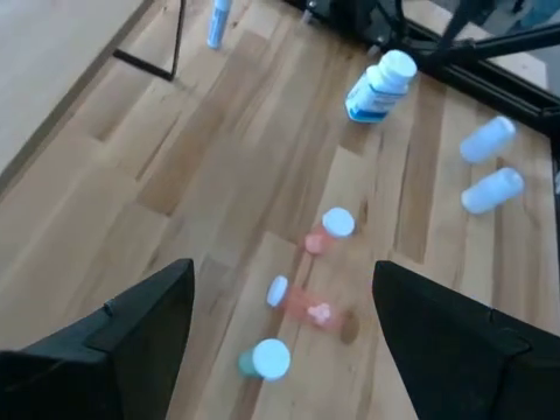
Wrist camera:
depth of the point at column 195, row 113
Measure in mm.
408 mm
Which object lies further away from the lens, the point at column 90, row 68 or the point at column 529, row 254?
the point at column 529, row 254
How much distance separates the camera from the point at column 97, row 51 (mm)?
222 mm
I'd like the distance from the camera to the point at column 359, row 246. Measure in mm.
404 mm
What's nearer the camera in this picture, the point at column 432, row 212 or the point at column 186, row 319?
the point at column 186, row 319
